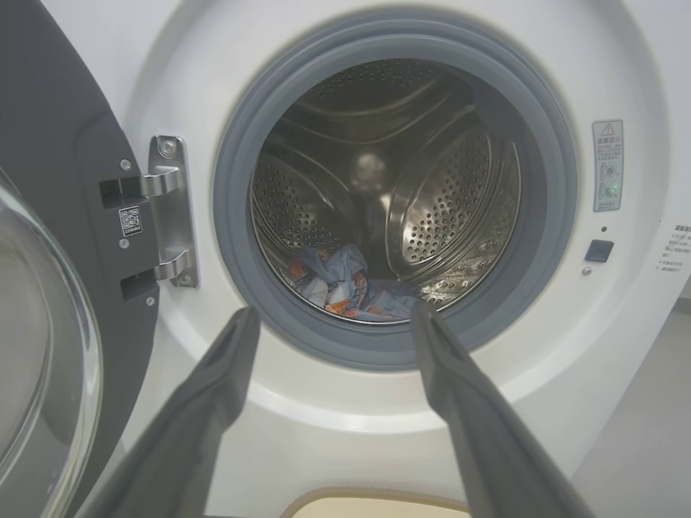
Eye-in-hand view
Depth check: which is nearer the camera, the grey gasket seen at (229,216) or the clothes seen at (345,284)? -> The grey gasket
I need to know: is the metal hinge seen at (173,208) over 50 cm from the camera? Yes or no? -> No
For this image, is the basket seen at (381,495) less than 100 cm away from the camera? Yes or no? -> Yes
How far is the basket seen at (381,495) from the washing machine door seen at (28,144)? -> 46.7 cm
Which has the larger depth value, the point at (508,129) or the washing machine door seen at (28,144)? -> The point at (508,129)
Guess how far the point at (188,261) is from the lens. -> 31.9 cm
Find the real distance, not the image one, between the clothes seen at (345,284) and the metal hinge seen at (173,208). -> 26.4 cm
